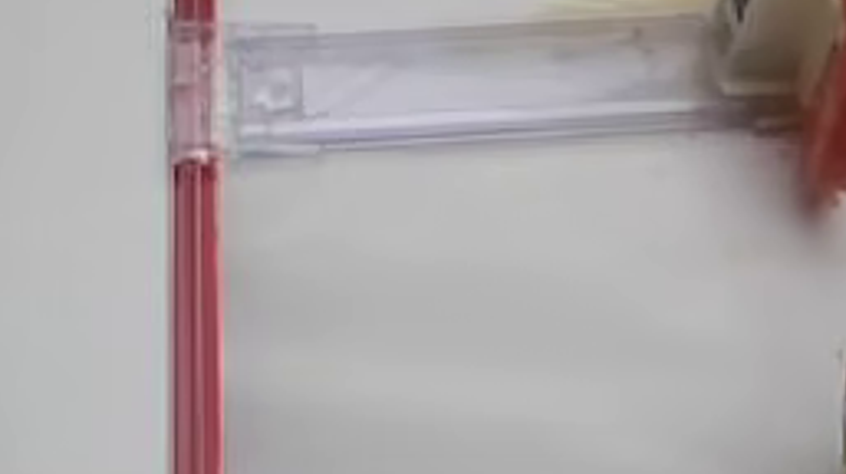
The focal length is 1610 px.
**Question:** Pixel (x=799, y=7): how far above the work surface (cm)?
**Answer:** Relative to the work surface, the height of pixel (x=799, y=7) is 3.7 cm.

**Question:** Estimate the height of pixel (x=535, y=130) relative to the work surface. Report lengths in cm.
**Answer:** Pixel (x=535, y=130) is 0.0 cm above the work surface.

